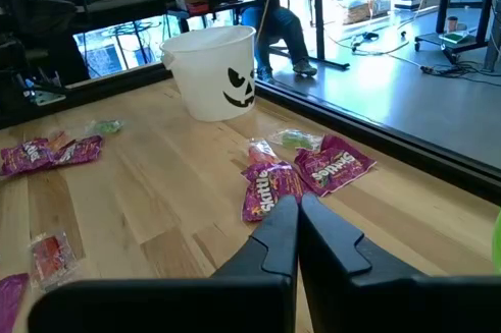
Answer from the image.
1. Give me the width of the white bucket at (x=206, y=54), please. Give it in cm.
11.4 centimetres
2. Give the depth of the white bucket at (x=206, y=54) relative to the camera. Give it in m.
0.450 metres
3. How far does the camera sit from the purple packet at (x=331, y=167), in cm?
36.2 centimetres
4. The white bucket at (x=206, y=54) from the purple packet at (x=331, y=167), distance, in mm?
229 millimetres
